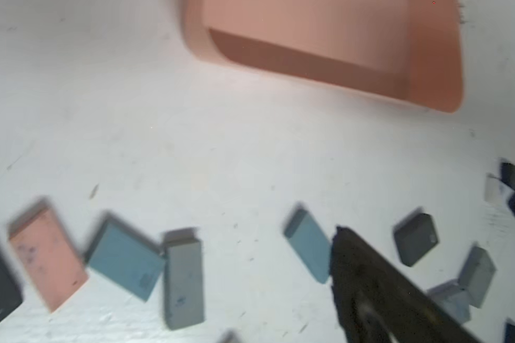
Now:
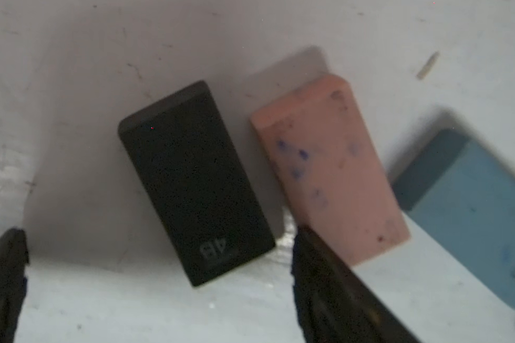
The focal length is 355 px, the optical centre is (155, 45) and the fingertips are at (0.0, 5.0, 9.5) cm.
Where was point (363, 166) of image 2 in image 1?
[61, 247]
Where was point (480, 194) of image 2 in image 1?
[117, 247]
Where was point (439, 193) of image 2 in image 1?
[99, 251]
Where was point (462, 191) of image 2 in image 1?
[109, 247]
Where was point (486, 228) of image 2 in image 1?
[123, 264]
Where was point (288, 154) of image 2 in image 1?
[24, 251]
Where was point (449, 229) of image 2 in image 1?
[107, 268]
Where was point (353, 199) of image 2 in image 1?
[59, 266]
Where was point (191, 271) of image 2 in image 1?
out of view
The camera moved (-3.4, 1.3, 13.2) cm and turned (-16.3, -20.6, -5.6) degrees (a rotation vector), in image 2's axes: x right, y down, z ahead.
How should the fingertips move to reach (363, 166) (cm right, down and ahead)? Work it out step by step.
Match in image 1: (61, 247)
Lens distortion: small
Without the rotation = (61, 247) rotated by (16.3, 20.6, 5.6) degrees = (182, 122)
Disparity in x = 182 - 363 = -181 px
Pixels from centre = 182 - 155 = 27 px
Depth = (focal length * move right - pixels from centre * move ahead) / disparity = (355 * (-3.4) - 27 * 13.2) / (-181) = (-1207 - 356.4) / (-181) = -1563.4 / (-181) = 8.6 cm
Right of the camera ~ 5.1 cm
Down from the camera ~ 2.8 cm
From the fingertips = (right, down, depth) - fingertips = (5.1, 2.8, 8.6) - (0.0, 5.0, 9.5) = (5.1, -2.2, -0.9) cm
Between the fingers? no
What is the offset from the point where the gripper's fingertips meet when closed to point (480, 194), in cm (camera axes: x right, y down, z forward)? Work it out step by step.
Match in image 1: (117, 247)
Lens distortion: small
Without the rotation = (117, 247) rotated by (16.3, 20.6, 5.6) degrees = (231, 133)
Disparity in x = 231 - 480 = -249 px
Pixels from centre = 231 - 155 = 76 px
Depth = (focal length * move right - pixels from centre * move ahead) / disparity = (355 * (-3.4) - 76 * 13.2) / (-249) = (-1207 - 1003.2) / (-249) = -2210.2 / (-249) = 8.9 cm
Right of the camera ~ 8.2 cm
Down from the camera ~ 3.5 cm
From the fingertips = (right, down, depth) - fingertips = (8.2, 3.5, 8.9) - (0.0, 5.0, 9.5) = (8.2, -1.5, -0.6) cm
Between the fingers? no
